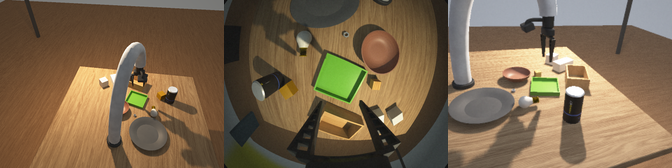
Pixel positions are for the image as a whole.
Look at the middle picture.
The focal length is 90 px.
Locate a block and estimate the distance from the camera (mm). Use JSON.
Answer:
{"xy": [288, 89], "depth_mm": 251}

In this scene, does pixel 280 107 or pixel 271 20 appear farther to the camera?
pixel 280 107

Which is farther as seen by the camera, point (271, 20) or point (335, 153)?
point (335, 153)

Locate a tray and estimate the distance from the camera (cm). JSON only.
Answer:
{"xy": [339, 79], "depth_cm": 27.7}

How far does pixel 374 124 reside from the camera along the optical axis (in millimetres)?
100

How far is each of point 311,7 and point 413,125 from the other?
2924 mm

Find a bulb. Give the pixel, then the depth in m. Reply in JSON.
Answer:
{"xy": [304, 42], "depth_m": 0.205}

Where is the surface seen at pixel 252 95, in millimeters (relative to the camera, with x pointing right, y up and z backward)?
(-1924, -278, -1282)

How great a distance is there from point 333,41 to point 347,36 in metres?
0.046

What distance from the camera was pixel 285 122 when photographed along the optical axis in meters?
0.369

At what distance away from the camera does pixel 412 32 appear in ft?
0.662

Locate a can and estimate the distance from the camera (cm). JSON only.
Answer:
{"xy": [267, 85], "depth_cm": 19.2}

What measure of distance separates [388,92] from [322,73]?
260mm

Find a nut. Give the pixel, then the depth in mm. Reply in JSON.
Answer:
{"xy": [346, 32], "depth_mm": 223}

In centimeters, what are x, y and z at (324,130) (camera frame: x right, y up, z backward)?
(-4.3, -18.2, -30.0)

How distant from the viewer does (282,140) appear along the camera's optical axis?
5.754 feet

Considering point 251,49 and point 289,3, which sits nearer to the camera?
point 289,3

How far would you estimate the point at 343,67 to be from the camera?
0.264m

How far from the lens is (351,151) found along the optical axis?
5.739 feet

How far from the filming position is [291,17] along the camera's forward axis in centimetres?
20.7

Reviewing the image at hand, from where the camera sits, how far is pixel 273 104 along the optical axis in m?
0.332

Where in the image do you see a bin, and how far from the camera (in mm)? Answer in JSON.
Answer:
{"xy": [338, 124], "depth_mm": 348}

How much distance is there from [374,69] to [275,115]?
512 millimetres
